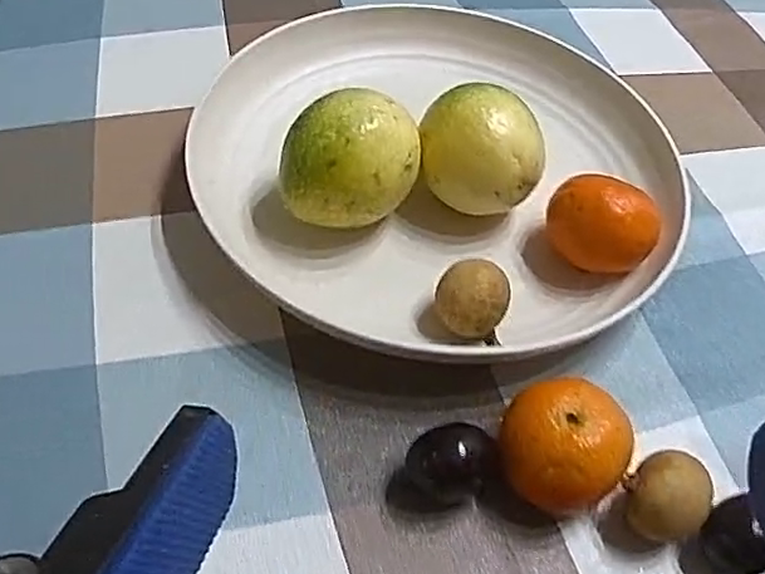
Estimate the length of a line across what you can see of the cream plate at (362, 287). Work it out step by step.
True size ≈ 19.3 cm
Edge pixels: (192, 119), (680, 247)
Apparent size = √((680 - 192)² + (247 - 119)²) = 505 px
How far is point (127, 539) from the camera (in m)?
0.079
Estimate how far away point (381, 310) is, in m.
0.261
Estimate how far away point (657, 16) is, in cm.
45.9
